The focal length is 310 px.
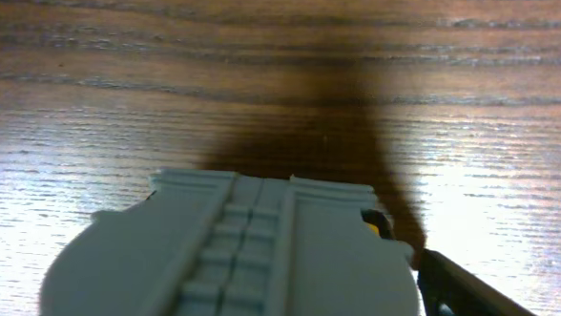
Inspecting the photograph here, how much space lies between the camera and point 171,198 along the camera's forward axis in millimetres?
72

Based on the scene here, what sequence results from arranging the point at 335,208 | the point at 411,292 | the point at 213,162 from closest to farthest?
the point at 411,292 → the point at 335,208 → the point at 213,162

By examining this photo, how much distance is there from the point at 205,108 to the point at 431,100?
0.063 meters

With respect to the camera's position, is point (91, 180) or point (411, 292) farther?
point (91, 180)

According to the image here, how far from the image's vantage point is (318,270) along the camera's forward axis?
5.7 cm

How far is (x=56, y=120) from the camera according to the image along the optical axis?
0.095 m

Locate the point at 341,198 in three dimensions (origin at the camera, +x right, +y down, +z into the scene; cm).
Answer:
(1.5, 1.0, 7.8)

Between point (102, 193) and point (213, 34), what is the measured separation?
0.211 feet

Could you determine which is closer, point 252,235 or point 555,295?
point 252,235

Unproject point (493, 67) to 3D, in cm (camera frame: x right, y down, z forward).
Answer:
(5.6, -2.4, 8.0)

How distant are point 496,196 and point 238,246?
7.9cm

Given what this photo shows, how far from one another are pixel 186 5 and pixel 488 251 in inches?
4.58

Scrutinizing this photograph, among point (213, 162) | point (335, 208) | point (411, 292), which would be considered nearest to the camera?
point (411, 292)

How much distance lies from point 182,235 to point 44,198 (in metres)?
0.077

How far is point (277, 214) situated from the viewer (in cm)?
6.9

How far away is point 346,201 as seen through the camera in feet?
0.254

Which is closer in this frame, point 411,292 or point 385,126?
point 411,292

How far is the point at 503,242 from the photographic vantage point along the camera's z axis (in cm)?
9.7

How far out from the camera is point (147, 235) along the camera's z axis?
0.060 metres

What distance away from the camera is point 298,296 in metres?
0.052

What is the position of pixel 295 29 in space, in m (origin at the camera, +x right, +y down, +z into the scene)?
(0.004, -0.034, 0.081)

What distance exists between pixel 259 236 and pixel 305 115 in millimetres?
39

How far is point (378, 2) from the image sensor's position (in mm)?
77
